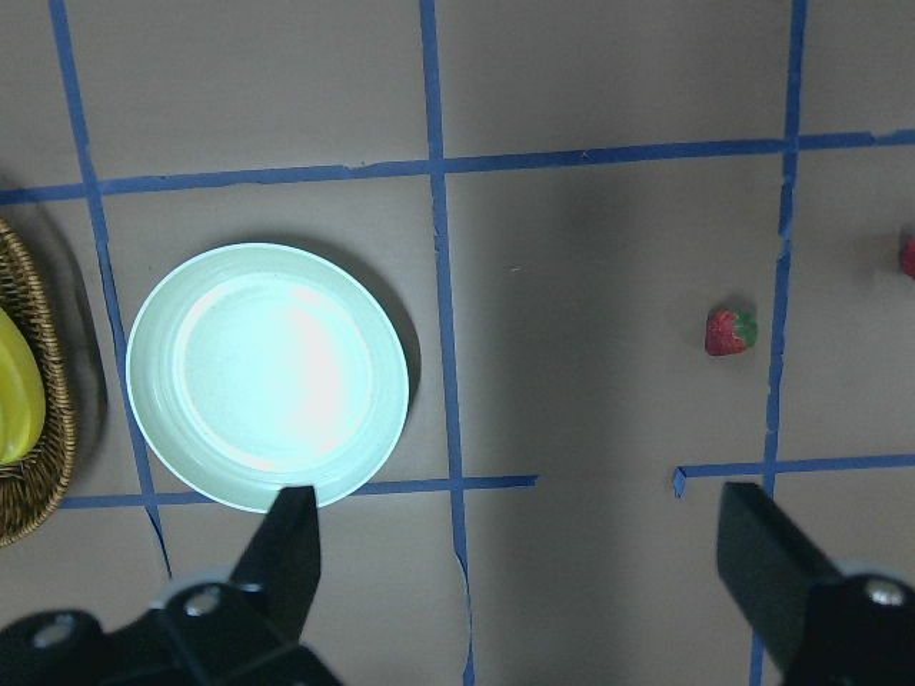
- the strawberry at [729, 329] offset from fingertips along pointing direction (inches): 11.8
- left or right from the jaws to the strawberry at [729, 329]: right
